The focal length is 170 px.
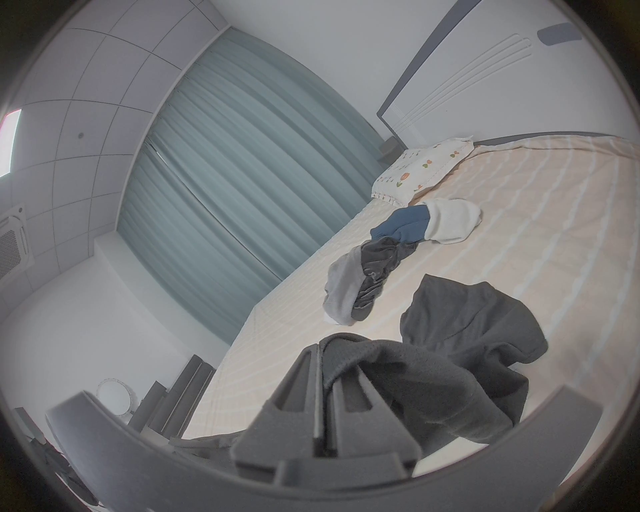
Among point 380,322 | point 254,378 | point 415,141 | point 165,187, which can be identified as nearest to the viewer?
point 380,322

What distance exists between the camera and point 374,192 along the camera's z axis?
116.3cm

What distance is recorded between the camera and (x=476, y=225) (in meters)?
0.312

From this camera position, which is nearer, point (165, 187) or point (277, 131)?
point (277, 131)

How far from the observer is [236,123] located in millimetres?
1298

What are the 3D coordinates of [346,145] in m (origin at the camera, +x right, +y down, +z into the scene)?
(0.239, -0.981, 1.371)

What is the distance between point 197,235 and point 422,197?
2143mm

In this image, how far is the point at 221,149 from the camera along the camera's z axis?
1389 millimetres

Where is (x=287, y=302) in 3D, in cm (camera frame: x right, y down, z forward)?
(-18.8, 26.9, 98.2)

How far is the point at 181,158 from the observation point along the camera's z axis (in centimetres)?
141.1

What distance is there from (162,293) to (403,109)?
3.489m

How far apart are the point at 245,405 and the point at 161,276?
2649 millimetres

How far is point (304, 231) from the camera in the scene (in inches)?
65.28

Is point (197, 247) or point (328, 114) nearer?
point (328, 114)

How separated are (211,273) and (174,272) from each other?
711 mm

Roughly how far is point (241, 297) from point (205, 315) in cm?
83.1

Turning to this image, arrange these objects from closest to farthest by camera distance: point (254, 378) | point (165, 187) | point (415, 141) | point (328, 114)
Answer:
point (254, 378)
point (415, 141)
point (328, 114)
point (165, 187)

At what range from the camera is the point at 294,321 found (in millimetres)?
706

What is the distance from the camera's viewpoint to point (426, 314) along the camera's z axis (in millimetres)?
235

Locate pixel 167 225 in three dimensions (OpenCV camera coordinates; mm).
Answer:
(-1903, -382, 1711)

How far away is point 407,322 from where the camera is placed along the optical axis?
0.847 feet

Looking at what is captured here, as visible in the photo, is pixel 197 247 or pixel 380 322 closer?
pixel 380 322

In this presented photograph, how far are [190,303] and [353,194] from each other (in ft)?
8.712
